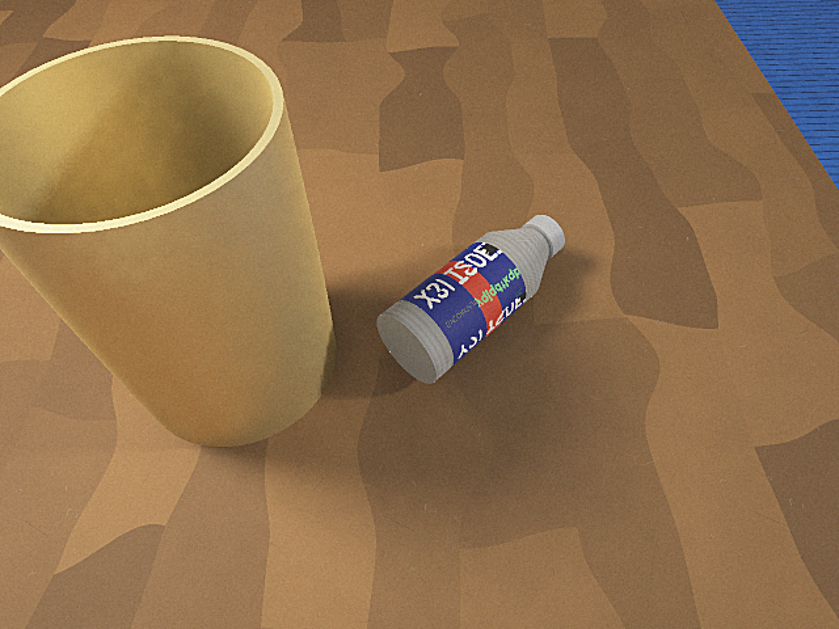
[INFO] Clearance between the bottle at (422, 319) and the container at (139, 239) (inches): 1 inch
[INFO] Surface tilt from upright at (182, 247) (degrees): 0°
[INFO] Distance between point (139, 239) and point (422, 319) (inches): 7 inches
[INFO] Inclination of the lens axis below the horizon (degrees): 53°
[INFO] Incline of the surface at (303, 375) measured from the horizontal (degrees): 88°
